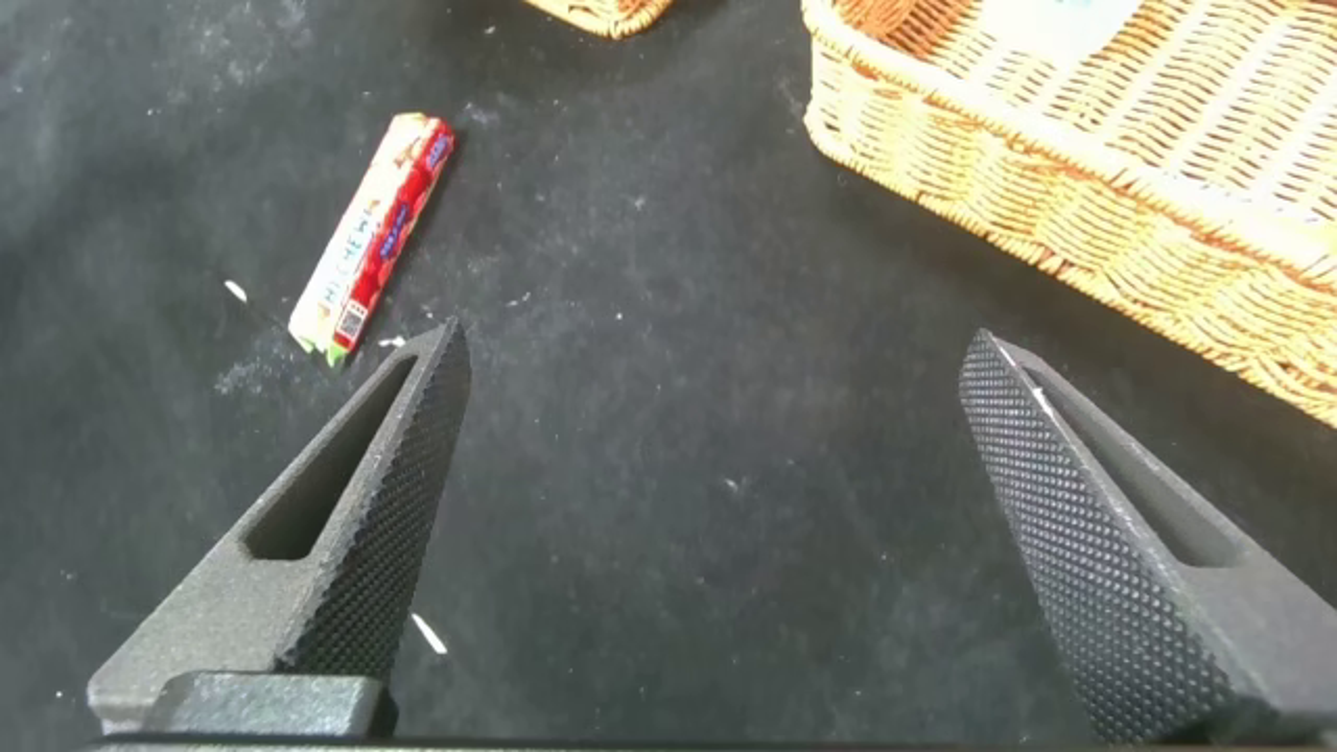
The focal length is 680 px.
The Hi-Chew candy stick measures 3.0 centimetres across.
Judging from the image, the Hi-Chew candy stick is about 13.0 centimetres long.
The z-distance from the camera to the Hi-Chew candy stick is 31.7 centimetres.
